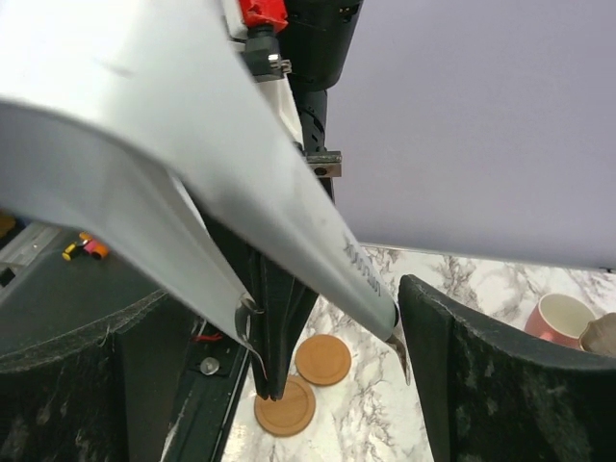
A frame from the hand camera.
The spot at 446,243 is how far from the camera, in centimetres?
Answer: 83.2 cm.
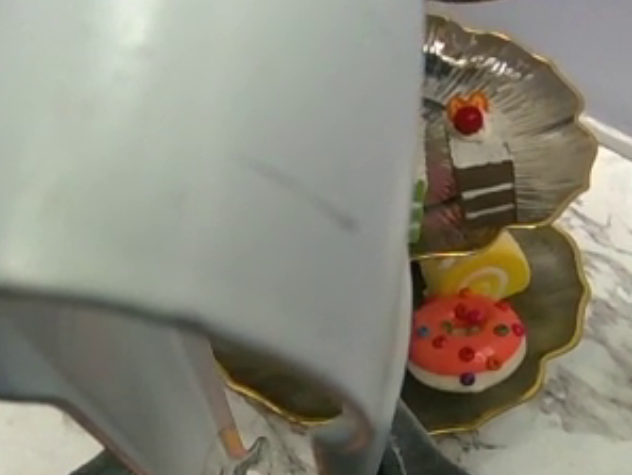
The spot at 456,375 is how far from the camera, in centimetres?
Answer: 43.8 cm.
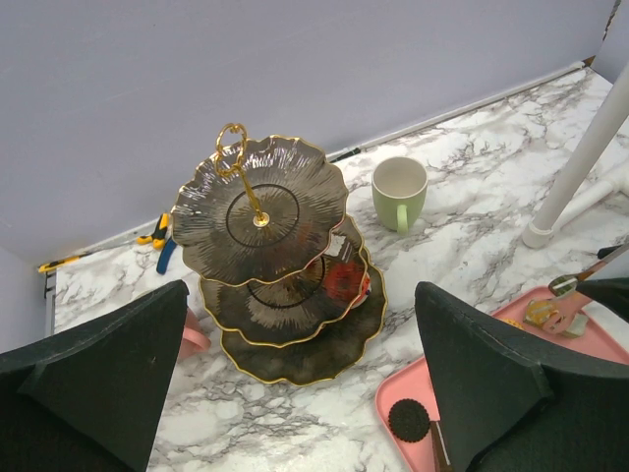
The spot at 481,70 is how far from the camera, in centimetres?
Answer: 72.2 cm.
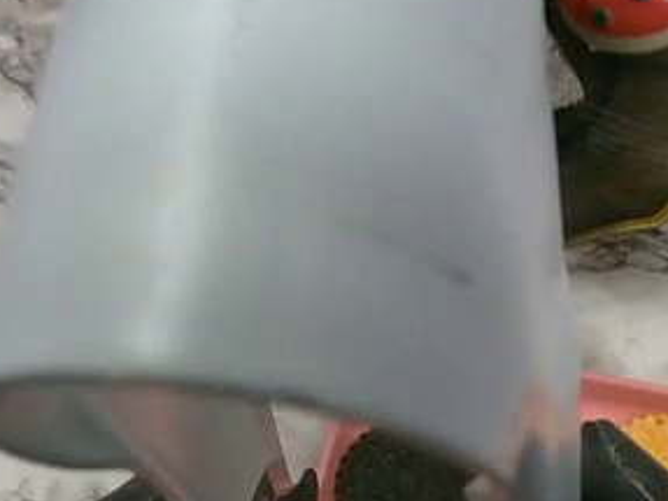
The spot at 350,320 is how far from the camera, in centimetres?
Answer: 7.7 cm.
